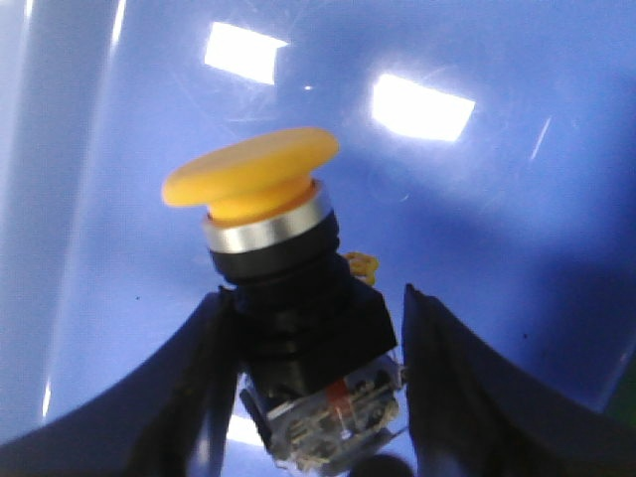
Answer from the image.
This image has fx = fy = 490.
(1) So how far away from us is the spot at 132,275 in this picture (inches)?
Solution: 7.4 in.
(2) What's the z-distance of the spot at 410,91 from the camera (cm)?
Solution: 16.8 cm.
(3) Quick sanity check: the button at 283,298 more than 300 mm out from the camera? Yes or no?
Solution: No.
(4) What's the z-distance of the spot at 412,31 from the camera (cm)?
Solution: 16.4 cm.
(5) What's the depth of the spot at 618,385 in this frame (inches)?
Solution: 7.3 in.
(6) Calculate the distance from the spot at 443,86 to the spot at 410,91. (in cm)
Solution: 1.1 cm.
